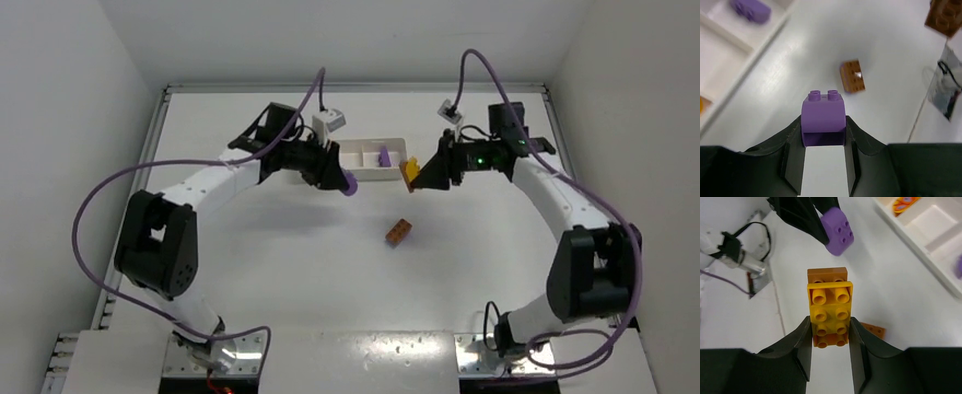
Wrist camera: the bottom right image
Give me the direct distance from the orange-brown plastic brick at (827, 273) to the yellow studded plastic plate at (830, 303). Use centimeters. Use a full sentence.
The distance of the orange-brown plastic brick at (827, 273) from the yellow studded plastic plate at (830, 303) is about 2.3 cm.
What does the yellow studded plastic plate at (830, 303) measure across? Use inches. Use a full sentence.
The width across the yellow studded plastic plate at (830, 303) works out to 1.2 in.
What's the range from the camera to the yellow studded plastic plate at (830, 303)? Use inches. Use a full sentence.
The yellow studded plastic plate at (830, 303) sits 4.6 in from the camera.
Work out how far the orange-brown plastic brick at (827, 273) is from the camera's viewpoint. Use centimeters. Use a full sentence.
The orange-brown plastic brick at (827, 273) sits 12.1 cm from the camera.
